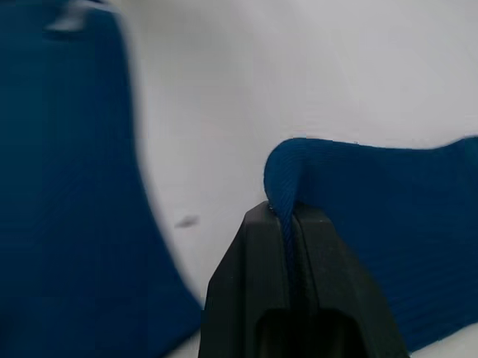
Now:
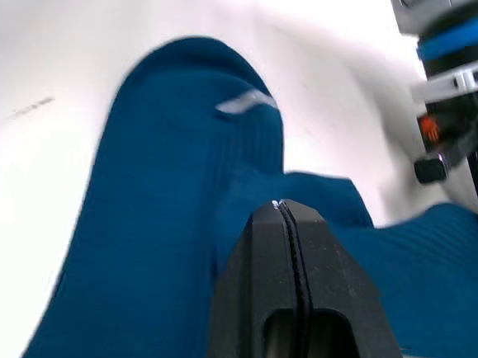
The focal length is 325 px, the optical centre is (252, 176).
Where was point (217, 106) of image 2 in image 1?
[51, 25]
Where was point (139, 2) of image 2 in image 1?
out of view
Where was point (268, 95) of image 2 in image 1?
[106, 5]
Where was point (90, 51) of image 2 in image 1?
out of view
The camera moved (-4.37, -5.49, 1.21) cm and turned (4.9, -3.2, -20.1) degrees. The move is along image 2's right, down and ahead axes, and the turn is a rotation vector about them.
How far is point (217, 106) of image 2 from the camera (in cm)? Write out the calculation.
Match in image 1: (51, 25)
Lens distortion: small
Without the rotation = (51, 25) rotated by (-4.9, 3.2, 20.1) degrees = (137, 9)
Shift in y = 9 − 106 = -97 px
Pixels from centre = 9 − 176 = -167 px
Depth = (focal length × move down − pixels from centre × move ahead) ÷ shift = (325 × (-5.49) − (-167) × 1.21) ÷ (-97) = (-1784.25 − (-202.07)) ÷ (-97) = -1582.18 ÷ (-97) = 16.3 cm
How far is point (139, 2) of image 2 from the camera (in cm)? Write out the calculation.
Match in image 1: out of view, so can't triangulate
Depth ≈ 18.5 cm
